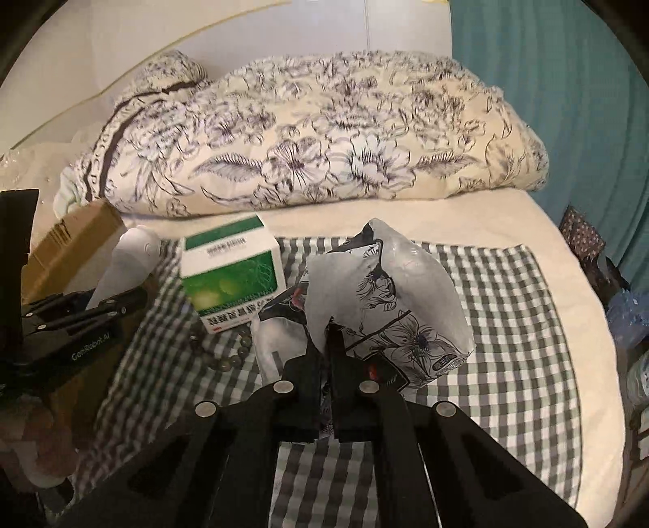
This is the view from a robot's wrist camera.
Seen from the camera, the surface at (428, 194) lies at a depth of 0.368 m.
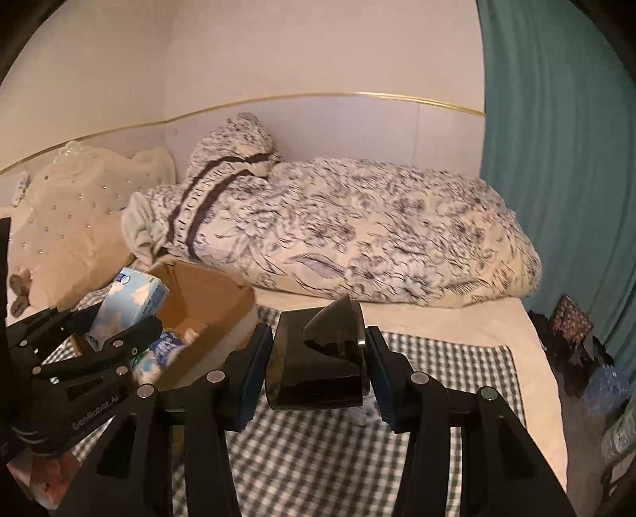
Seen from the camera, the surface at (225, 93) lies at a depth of 1.152 m.
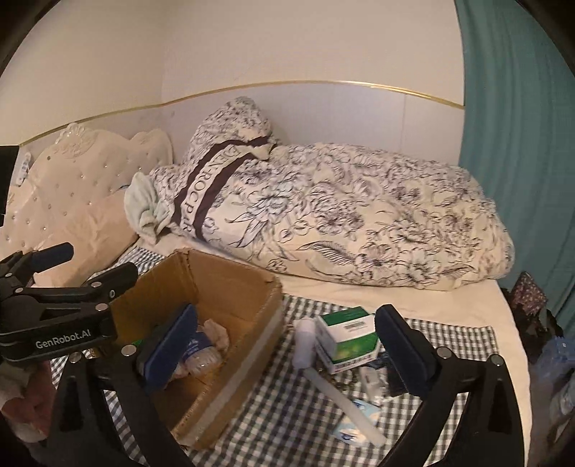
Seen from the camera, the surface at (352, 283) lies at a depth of 0.525 m.
